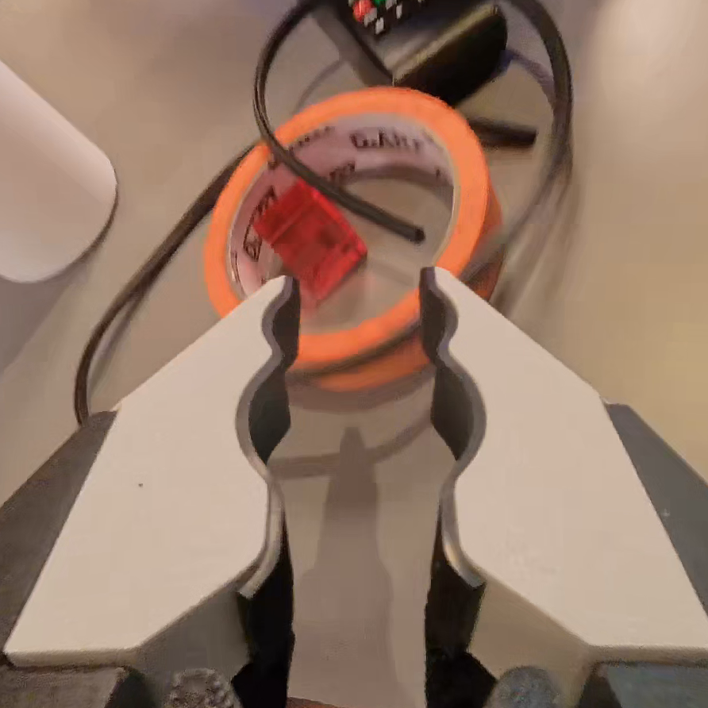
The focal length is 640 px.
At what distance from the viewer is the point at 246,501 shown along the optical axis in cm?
8.0

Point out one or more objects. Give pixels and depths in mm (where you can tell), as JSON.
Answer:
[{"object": "black cable", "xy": [562, 113]}, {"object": "orange tape roll", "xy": [348, 237], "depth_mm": 212}]

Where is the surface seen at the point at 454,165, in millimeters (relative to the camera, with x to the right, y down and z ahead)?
(30, -56, 188)

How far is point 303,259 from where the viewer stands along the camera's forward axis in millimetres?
208

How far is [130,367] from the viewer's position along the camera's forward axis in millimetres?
246

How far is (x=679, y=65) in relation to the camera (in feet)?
0.654

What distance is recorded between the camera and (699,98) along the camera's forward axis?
0.193m

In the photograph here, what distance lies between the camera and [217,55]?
11.67 inches

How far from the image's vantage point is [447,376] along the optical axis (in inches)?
4.08

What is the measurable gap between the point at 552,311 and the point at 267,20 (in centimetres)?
20.0

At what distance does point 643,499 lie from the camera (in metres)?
0.079

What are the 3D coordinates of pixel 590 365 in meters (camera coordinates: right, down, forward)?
(0.066, 0.003, 0.177)
